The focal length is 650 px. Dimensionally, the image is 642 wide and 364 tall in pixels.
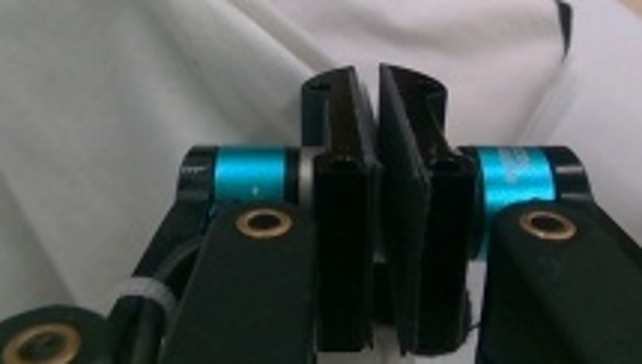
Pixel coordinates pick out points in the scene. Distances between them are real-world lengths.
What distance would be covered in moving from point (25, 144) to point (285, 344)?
133 mm

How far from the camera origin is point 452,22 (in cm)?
31.7

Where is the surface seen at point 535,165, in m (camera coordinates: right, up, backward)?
(0.029, 0.002, -0.088)

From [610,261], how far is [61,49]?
0.441 ft

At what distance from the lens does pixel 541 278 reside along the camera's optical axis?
66mm

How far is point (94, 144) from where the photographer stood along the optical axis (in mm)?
158

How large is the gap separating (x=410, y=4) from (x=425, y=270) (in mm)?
249

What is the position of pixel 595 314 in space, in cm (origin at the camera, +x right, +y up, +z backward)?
(2.5, -1.2, -6.1)

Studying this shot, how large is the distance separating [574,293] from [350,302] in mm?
33

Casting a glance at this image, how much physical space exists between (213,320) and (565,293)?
0.110 feet

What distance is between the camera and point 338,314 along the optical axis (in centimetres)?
8.9

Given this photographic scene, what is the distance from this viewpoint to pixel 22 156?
0.17m

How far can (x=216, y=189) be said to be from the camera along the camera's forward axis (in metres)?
0.09

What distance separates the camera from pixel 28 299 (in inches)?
6.71

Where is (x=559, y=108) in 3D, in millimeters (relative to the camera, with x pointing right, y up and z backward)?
(113, 35, -306)

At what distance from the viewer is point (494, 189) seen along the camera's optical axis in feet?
0.29

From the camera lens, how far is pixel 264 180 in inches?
3.43
